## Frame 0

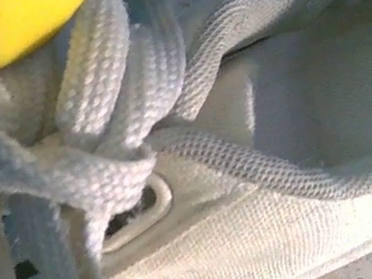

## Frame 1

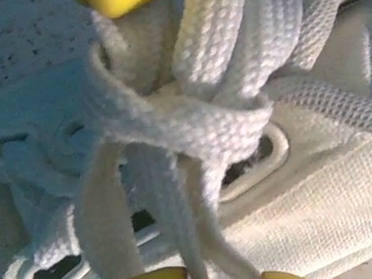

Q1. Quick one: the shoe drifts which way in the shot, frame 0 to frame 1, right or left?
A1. right

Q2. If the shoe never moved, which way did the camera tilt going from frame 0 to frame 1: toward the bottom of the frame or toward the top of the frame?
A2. toward the bottom of the frame

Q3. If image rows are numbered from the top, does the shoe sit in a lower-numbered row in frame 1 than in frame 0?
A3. yes

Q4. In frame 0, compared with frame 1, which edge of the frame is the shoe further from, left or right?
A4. right

